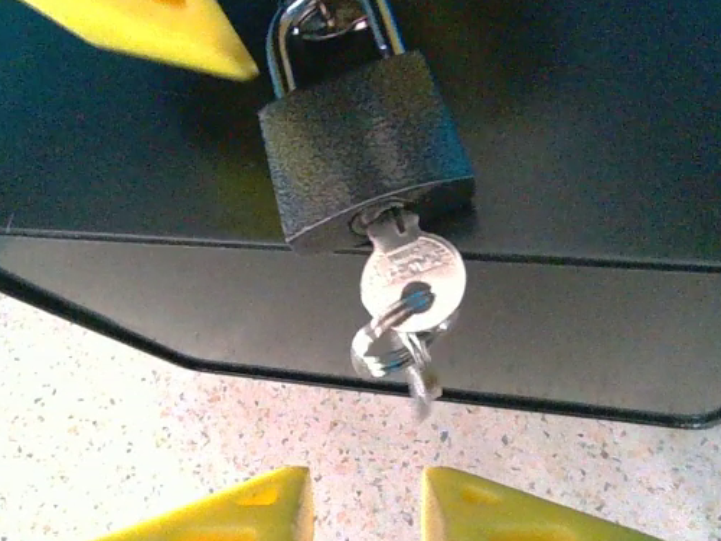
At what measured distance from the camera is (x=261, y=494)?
8.0 centimetres

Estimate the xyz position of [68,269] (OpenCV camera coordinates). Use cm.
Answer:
(-7.2, 0.0, 13.8)

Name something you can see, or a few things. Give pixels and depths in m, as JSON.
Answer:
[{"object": "key", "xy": [411, 277], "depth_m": 0.088}, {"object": "padlock", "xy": [364, 150], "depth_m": 0.091}]

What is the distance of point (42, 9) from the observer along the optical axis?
0.264 feet

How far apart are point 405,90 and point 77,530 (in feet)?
0.92

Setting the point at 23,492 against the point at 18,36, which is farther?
the point at 23,492

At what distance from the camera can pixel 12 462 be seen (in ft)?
0.97

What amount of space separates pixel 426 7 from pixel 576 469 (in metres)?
0.20

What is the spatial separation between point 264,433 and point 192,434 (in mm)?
38

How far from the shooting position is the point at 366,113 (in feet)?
0.31

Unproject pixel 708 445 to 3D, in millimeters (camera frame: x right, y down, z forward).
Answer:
(142, 71, 226)

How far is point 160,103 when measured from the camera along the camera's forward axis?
12.3 cm

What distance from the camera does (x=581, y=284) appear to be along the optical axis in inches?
3.92

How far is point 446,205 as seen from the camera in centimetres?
9.4

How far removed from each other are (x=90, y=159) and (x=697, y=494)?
0.801ft

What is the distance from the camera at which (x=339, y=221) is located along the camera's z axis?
90mm

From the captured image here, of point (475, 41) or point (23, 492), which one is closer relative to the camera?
point (475, 41)

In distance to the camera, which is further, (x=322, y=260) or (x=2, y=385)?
(x=2, y=385)
